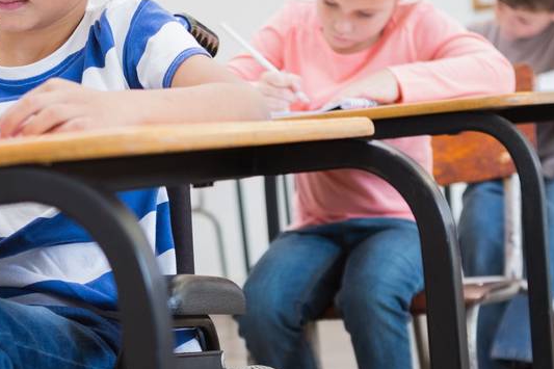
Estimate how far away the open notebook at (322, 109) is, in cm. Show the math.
Opposite edges: (276, 115), (380, 104)
True size ~ 11.4 cm
Apparent size = sqrt((380 - 276)**2 + (115 - 104)**2) = 105 px
Focal length ~ 1550 px
Depth = focal length * true size / apparent size = 1550 * 11.4 / 105 = 168.3 cm
